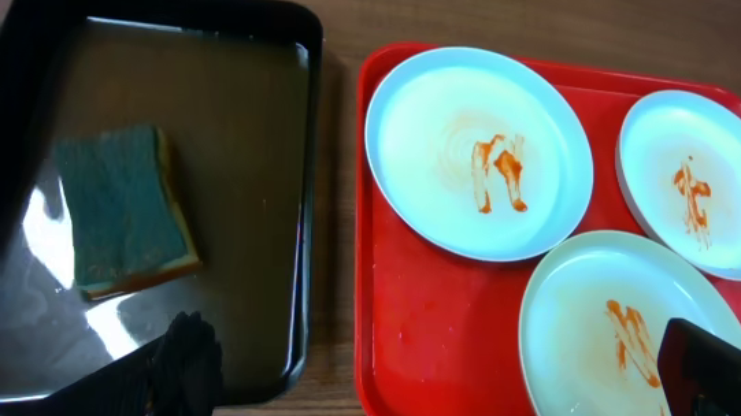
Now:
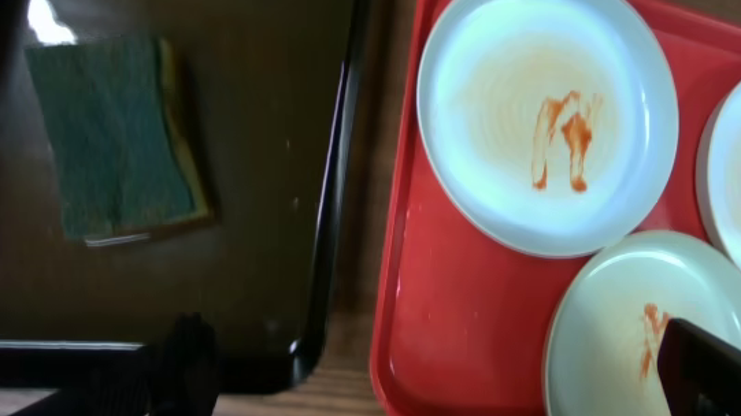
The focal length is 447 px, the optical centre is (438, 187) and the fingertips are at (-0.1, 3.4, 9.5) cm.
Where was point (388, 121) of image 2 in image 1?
[345, 177]
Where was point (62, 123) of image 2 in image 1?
[78, 195]
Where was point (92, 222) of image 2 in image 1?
[99, 270]
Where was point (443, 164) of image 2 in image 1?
[398, 202]
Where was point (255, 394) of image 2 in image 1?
[251, 406]
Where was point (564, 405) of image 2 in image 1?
[551, 403]
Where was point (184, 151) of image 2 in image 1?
[177, 210]
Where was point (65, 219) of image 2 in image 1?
[76, 269]
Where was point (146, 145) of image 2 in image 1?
[146, 204]
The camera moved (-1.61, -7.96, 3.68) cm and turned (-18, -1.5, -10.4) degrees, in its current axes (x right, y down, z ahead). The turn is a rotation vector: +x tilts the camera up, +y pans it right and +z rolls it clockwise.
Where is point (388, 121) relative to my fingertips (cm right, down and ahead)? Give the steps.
In image 1: (345, 177)
Lens distortion: small
Corrected for the turn = (345, 177) rotated by (18, 1.5, 10.4) degrees = (368, 15)
Shift in y = 15 - 121 = -106 px
Pixels from centre = 15 - 187 = -172 px
Depth = (focal length · move down - pixels from centre · move ahead) / shift = (447 · (-7.96) - (-172) · 3.68) / (-106) = (-3558.12 - (-632.96)) / (-106) = -2925.16 / (-106) = 27.6 cm
Right of the camera = (x - centre x) · depth / focal length = (388 - 438) · 27.6 / 447 = -3.1 cm
Down from the camera = (y - centre y) · depth / focal length = (121 - 187) · 27.6 / 447 = -4.1 cm
From the fingertips = (right, down, depth) - fingertips = (-3.1, -4.1, 27.6) - (-0.1, 3.4, 9.5) = (-3.0, -7.5, 18.1) cm
Between the fingers? no
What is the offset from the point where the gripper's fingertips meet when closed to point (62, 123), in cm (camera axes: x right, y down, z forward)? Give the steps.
In image 1: (78, 195)
Lens distortion: small
Corrected for the turn = (78, 195) rotated by (18, 1.5, 10.4) degrees = (91, -16)
Shift in y = -16 - 123 = -139 px
Pixels from centre = -16 - 187 = -203 px
Depth = (focal length · move down - pixels from centre · move ahead) / shift = (447 · (-7.96) - (-203) · 3.68) / (-139) = (-3558.12 - (-747.04)) / (-139) = -2811.08 / (-139) = 20.2 cm
Right of the camera ≈ -17.3 cm
Down from the camera ≈ -2.9 cm
From the fingertips = (right, down, depth) - fingertips = (-17.3, -2.9, 20.2) - (-0.1, 3.4, 9.5) = (-17.2, -6.3, 10.7) cm
Between the fingers? no
